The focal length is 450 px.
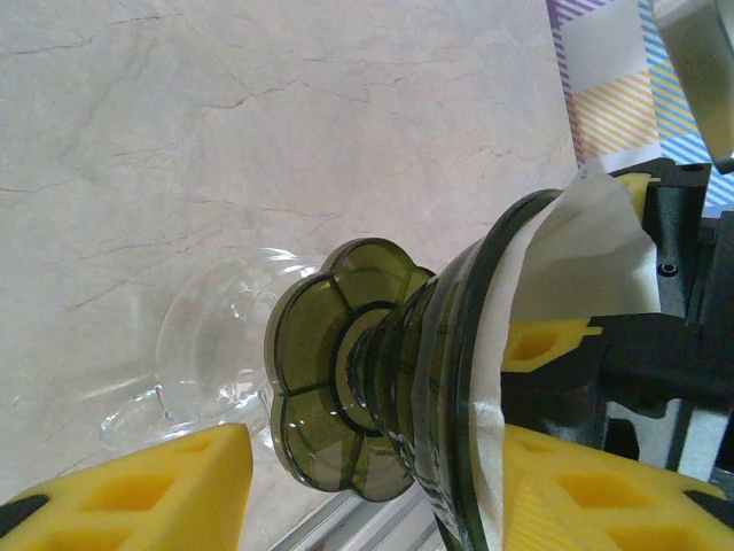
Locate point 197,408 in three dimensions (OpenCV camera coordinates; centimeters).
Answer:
(-8.1, 6.5, 22.3)

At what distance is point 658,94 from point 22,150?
2.060ft

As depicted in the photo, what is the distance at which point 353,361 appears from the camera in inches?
6.15

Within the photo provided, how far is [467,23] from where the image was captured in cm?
41.0

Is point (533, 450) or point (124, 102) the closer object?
point (533, 450)

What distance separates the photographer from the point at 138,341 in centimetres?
20.7

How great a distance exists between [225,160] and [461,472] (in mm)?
208

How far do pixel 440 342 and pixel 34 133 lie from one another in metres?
0.190

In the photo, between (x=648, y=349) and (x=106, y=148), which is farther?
(x=106, y=148)

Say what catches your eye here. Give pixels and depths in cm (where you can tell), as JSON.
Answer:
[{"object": "clear glass vessel", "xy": [208, 333]}, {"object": "white coffee filter", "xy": [574, 264], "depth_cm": 12.3}, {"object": "olive-green dripper", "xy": [379, 380], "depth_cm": 13.4}]

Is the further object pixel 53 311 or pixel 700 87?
pixel 53 311

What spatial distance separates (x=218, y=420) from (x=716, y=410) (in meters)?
0.210

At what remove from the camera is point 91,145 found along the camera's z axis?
19.8 centimetres

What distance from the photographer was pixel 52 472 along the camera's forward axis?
7.14 inches

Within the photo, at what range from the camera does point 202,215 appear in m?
0.231

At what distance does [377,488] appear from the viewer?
163 millimetres

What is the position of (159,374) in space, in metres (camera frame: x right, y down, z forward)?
(-0.095, 0.046, 0.212)

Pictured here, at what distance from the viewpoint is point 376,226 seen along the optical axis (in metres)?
0.315
